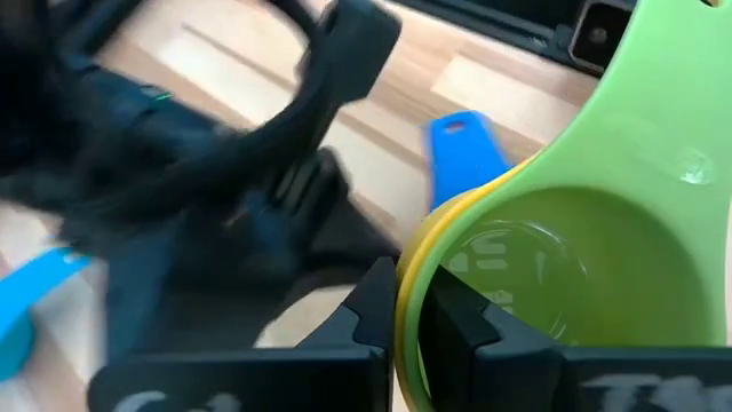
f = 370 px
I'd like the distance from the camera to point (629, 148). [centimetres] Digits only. 8.7
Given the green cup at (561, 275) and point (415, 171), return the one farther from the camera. point (415, 171)
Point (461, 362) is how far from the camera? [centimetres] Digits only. 6.3
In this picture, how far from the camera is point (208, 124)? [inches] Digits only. 5.3
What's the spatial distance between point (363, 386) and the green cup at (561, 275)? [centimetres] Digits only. 10.3
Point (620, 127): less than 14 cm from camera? Yep
